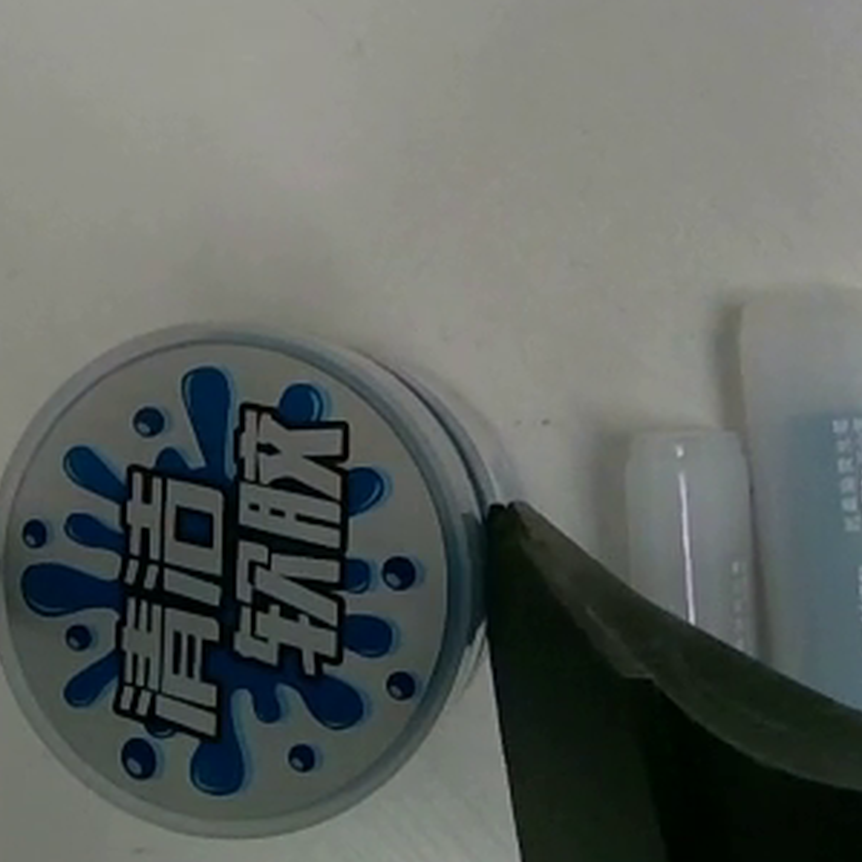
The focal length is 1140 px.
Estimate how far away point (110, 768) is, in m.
0.143
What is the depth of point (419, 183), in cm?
20.6
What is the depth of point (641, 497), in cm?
19.0
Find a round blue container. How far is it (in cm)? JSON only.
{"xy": [243, 511], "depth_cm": 14.0}
